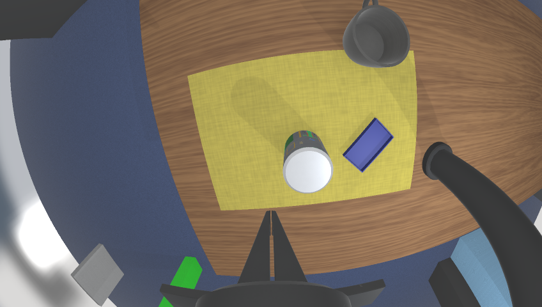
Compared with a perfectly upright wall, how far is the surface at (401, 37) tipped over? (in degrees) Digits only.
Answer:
2
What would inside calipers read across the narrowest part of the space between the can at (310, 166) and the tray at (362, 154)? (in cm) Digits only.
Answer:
4.2
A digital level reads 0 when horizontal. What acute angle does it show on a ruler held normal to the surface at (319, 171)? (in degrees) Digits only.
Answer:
90
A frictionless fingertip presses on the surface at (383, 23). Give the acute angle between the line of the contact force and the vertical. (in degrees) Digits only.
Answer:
85
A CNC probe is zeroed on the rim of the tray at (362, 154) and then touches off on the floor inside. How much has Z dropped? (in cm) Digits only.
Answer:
1.0
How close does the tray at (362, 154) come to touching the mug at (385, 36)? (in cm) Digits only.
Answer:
9.7
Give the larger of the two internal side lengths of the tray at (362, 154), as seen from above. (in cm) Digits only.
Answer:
9.5
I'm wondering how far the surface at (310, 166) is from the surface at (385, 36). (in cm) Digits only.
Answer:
27.4
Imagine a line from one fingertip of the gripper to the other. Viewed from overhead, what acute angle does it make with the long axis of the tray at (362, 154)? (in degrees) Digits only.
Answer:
52
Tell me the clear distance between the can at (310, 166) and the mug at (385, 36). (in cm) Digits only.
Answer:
14.8
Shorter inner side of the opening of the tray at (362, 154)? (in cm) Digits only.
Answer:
5.3
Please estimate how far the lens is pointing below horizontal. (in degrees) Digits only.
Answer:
70
